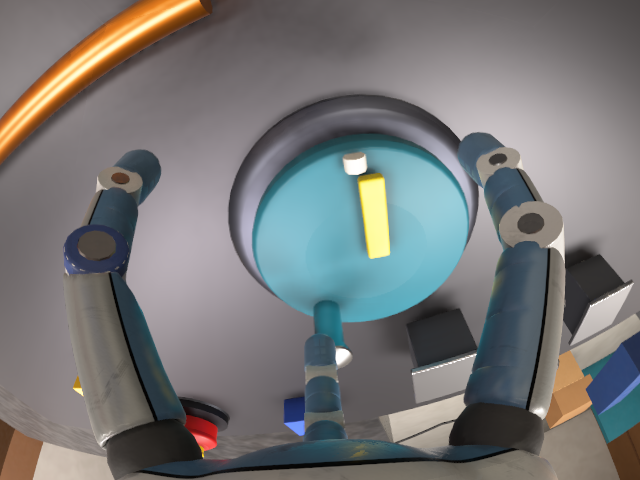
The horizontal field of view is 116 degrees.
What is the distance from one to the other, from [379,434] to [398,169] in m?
0.59

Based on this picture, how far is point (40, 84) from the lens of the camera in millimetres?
123

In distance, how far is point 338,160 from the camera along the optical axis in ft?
0.54

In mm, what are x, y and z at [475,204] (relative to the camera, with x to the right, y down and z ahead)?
(114, -26, 211)

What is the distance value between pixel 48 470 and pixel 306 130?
208.73 inches

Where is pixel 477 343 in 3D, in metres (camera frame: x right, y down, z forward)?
(0.198, 0.130, 0.349)

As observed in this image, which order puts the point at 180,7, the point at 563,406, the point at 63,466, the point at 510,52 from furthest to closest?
the point at 63,466
the point at 563,406
the point at 510,52
the point at 180,7

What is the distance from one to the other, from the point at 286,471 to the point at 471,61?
8.51 inches

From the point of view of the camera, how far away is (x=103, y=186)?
8.2 centimetres

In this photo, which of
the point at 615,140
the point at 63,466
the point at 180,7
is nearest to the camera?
the point at 180,7

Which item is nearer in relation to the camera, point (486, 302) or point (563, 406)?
point (486, 302)

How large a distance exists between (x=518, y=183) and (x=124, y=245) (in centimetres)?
10.9

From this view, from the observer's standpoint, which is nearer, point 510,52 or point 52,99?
point 52,99

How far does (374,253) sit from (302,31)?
13.9 cm

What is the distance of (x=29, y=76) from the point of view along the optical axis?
0.14 m

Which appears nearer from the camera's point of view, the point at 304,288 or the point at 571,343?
the point at 304,288

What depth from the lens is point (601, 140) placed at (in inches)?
7.51

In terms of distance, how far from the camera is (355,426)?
512 millimetres

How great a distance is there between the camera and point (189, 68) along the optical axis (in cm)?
15.7

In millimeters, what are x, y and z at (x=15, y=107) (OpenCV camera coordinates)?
(-203, -88, 127)

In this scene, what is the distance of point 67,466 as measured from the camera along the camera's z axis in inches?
103.35

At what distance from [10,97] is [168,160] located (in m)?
0.16

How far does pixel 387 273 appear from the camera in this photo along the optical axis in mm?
213
